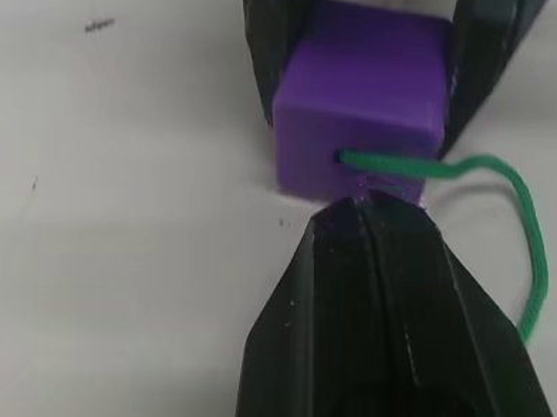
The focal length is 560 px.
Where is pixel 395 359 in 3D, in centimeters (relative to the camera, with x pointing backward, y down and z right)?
(-6.1, 1.6, 1.3)

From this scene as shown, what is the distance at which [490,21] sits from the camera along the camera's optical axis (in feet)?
0.307

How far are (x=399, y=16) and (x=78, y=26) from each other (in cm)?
8.1

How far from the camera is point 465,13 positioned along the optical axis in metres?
0.096

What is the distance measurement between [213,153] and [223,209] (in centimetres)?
1.4

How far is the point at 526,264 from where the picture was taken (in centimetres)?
11.0

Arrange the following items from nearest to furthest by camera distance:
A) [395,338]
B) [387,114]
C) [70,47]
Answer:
1. [395,338]
2. [387,114]
3. [70,47]

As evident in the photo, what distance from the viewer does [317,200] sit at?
0.382 ft

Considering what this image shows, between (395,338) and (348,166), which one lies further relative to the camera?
(348,166)

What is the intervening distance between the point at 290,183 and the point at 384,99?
27 mm

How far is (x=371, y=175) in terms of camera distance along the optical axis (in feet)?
0.350

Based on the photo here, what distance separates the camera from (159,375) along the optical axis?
0.104 metres

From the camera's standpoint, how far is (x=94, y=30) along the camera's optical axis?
0.140 m

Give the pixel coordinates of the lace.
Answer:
(530, 216)

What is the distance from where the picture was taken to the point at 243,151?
124 millimetres

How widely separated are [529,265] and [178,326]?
0.226ft

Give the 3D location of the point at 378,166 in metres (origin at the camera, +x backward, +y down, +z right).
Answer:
(-0.102, -0.008, 0.018)

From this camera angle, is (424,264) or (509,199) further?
(509,199)
